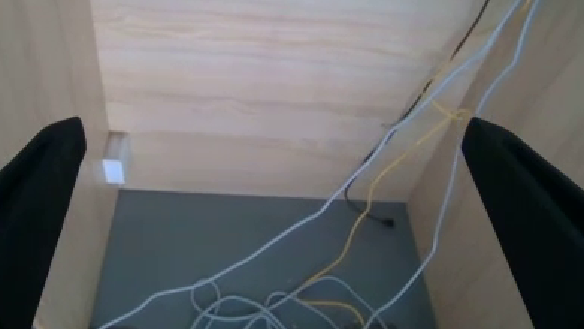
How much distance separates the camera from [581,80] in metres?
0.78

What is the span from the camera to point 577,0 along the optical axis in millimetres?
787

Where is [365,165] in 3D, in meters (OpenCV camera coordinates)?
(0.169, 0.003, 1.189)

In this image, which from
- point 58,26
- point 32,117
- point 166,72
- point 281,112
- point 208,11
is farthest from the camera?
point 281,112

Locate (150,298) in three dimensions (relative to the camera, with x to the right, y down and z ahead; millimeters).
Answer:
(-290, 276, 1019)

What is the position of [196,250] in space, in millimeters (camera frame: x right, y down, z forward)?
(-214, 196, 1128)

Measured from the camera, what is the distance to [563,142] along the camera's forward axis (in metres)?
0.81

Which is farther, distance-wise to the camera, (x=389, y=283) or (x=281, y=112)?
(x=389, y=283)

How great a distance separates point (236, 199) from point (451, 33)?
0.60 m

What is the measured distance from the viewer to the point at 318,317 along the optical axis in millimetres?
1093

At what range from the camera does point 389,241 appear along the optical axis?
1.23 m

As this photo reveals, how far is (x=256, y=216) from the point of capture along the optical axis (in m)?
1.21

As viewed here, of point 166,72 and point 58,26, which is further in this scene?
point 166,72

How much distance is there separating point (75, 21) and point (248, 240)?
2.045 ft

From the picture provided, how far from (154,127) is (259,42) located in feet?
0.99

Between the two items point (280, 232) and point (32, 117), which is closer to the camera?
point (32, 117)

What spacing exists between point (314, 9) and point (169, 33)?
10.16 inches

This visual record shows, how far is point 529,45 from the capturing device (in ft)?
2.90

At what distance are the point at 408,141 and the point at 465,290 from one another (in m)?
0.33

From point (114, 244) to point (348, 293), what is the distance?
53.0 cm

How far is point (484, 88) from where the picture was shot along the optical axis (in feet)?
3.26

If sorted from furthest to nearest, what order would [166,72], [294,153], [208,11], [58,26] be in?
[294,153], [166,72], [208,11], [58,26]

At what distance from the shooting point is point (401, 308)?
114.2cm
